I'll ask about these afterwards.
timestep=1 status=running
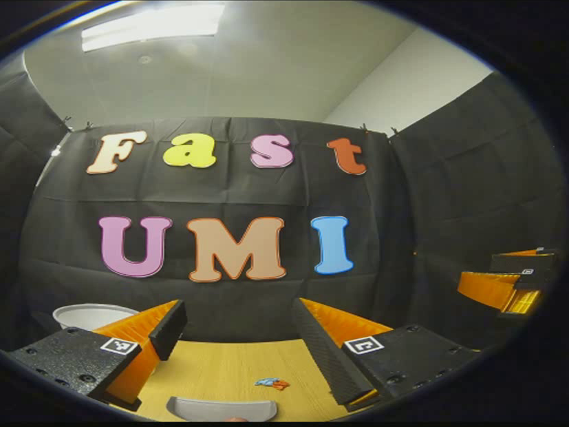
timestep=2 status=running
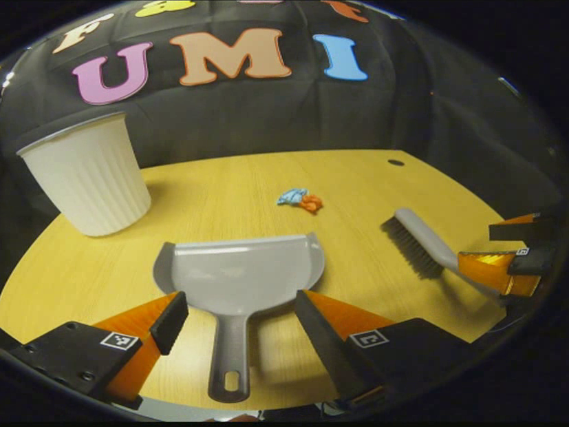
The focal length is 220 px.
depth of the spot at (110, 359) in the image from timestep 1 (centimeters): 4.0
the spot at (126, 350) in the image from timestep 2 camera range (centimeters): 5.1
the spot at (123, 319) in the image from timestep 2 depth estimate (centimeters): 7.9
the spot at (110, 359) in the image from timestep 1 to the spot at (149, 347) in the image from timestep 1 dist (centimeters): 3.0
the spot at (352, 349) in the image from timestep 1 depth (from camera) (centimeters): 6.6
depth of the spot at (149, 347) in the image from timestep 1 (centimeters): 6.7
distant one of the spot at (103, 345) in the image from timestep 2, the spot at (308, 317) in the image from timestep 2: spot at (308, 317) in the image from timestep 2
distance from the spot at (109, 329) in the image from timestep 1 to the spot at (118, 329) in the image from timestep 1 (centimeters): 0.5
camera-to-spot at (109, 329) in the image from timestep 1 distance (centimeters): 6.2
